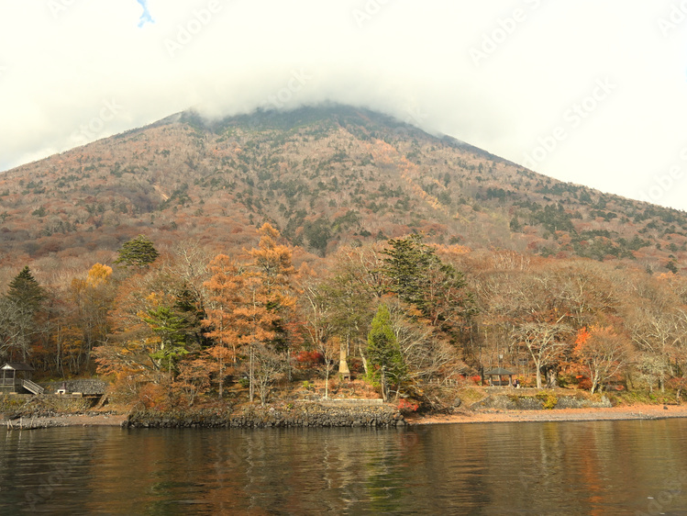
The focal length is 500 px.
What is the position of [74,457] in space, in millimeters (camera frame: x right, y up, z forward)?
(-14136, -10509, 25506)

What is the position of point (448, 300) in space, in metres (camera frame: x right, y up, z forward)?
(11.59, -4.76, 56.48)

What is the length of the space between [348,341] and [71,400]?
30.5m

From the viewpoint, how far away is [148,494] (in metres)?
16.7

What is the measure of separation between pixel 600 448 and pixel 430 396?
821 inches

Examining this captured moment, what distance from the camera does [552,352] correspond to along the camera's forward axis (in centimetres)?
5595

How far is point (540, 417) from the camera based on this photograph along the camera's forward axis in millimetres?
46799

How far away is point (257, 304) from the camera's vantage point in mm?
46408

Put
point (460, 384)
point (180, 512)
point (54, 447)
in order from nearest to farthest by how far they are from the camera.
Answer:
point (180, 512) < point (54, 447) < point (460, 384)

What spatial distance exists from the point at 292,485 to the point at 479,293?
50.8m

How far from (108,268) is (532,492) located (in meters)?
74.7

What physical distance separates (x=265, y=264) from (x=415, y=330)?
62.0ft

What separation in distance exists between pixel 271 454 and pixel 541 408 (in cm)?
3485

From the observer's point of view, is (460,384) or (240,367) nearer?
(240,367)

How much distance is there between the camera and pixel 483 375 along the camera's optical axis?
57.9 m

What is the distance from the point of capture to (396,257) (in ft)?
181

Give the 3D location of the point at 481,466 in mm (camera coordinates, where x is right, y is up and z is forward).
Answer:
(5961, -9117, 22327)

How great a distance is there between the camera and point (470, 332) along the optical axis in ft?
209

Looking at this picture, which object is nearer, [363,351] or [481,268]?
[363,351]

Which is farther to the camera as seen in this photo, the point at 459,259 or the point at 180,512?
the point at 459,259

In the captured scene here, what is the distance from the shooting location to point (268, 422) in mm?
42377

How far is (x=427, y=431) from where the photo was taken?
124 feet

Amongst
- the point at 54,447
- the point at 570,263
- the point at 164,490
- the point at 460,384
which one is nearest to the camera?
the point at 164,490
